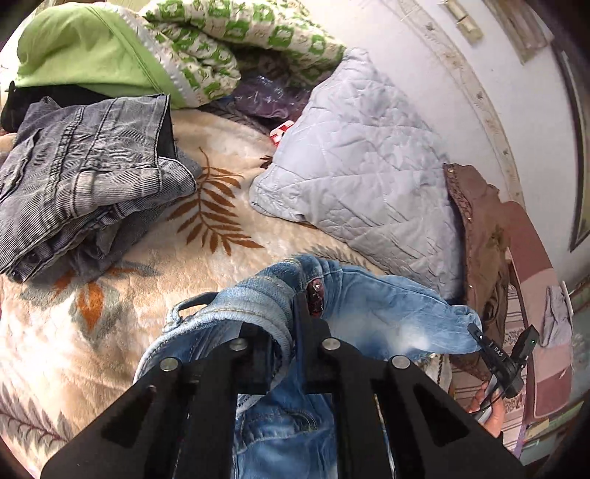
Operator: The spot at pixel (117, 296): more than 40 centimeters from the lens or not? Write 1 for yes and 0 for no.
Robot: 0
Operator: Is the separation between the leaf-print blanket at pixel (122, 313) and the camera under 25 centimeters? Write 1 for yes and 0 for no.
Robot: 1
Operator: Quick one: depth of the spot at pixel (428, 227)?
Robot: 39.9 centimeters from the camera.
Operator: Check: the spot at pixel (143, 185) nearer than 30 centimeters to camera? Write 1 for yes and 0 for no.
Robot: 1
